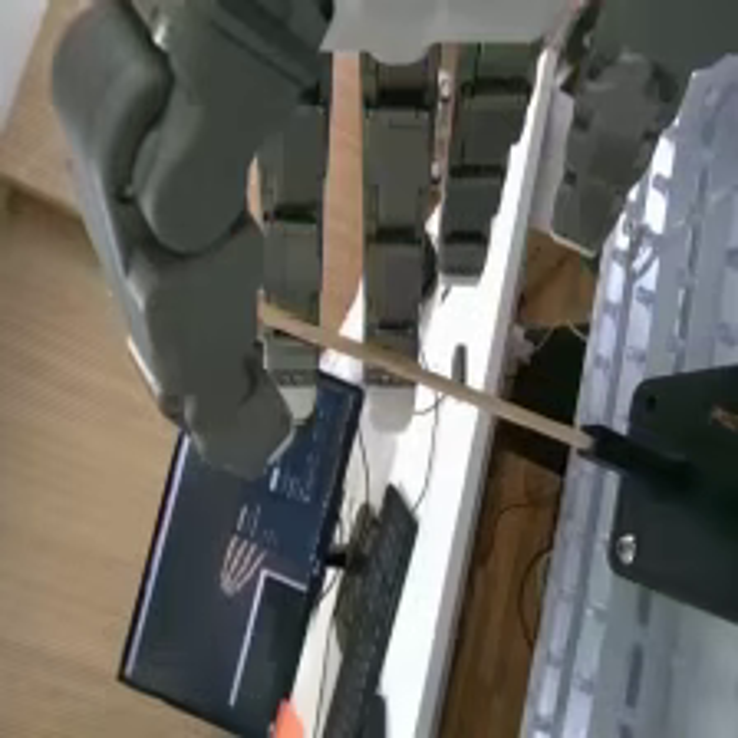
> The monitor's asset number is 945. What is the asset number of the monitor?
945
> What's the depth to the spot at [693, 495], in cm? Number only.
16.5
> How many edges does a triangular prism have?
Nine edges
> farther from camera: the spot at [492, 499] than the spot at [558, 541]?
yes
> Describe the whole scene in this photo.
A dark grey robotic hand reaches down from the top of the view, with a thin wooden stick running from its fingers to a black part on the right. Behind it are a white desk with a dark keyboard and a monitor with a dark screen. A wood-toned floor and a pale, translucent ridged object are also visible.
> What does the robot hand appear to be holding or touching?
A thin wooden stick
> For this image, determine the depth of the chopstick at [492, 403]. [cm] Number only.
18.1
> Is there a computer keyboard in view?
Yes, there is a dark keyboard on the white desk.
